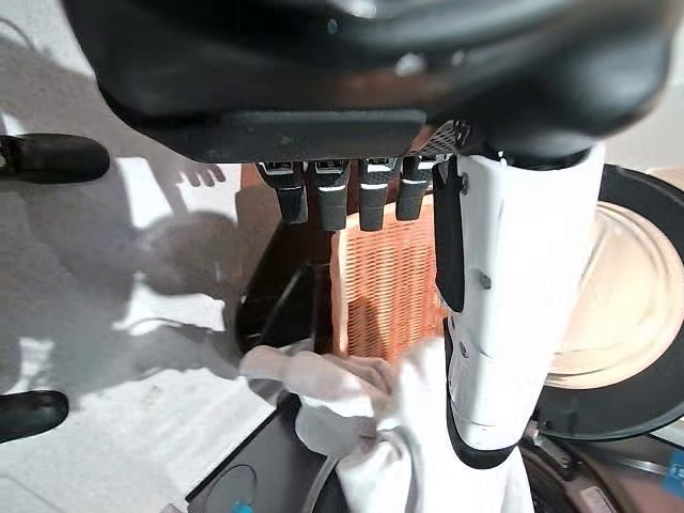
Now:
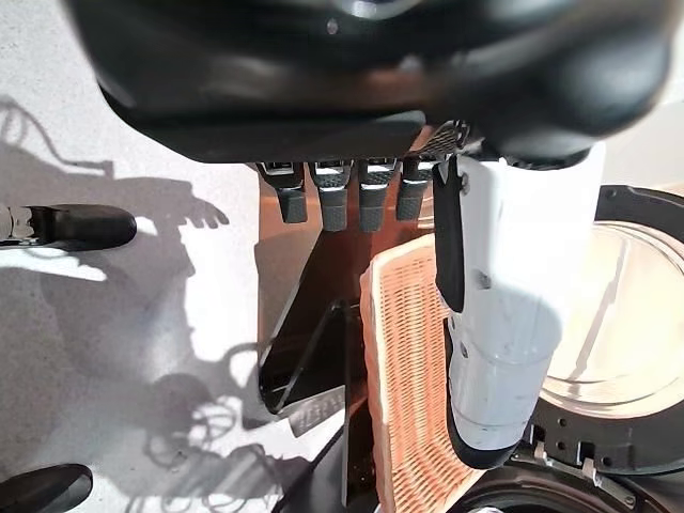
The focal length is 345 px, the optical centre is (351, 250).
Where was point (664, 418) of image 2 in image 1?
[609, 392]
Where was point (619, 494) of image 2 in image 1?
[556, 454]
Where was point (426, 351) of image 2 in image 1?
[394, 312]
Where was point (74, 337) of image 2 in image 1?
[46, 270]
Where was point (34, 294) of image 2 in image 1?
[3, 225]
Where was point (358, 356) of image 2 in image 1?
[325, 312]
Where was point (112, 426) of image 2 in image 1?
[88, 358]
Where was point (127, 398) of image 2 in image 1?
[102, 332]
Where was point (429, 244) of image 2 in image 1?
hidden
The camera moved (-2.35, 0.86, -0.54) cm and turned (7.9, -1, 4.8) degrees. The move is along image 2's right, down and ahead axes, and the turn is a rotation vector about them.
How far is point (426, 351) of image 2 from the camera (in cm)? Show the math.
In image 1: (394, 312)
Lens distortion: small
With the camera's turn undone = (394, 312) rotated by (-7.9, 1, -4.8) degrees = (409, 359)
Shift in x = 409 - 426 = -17 px
Pixels from centre = 409 - 351 = 58 px
Depth = (focal length · move right - pixels from centre · move ahead) / shift = (345 · (-2.35) - 58 · (-0.54)) / (-17) = (-810.75 - (-31.32)) / (-17) = -779.43 / (-17) = 45.8 cm
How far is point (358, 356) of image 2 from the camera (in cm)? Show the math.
In image 1: (325, 312)
Lens distortion: small
With the camera's turn undone = (325, 312) rotated by (-7.9, 1, -4.8) degrees = (338, 364)
Shift in x = 338 - 358 = -20 px
Pixels from centre = 338 - 351 = -13 px
Depth = (focal length · move right - pixels from centre · move ahead) / shift = (345 · (-2.35) - (-13) · (-0.54)) / (-20) = (-810.75 - 7.02) / (-20) = -817.77 / (-20) = 40.9 cm
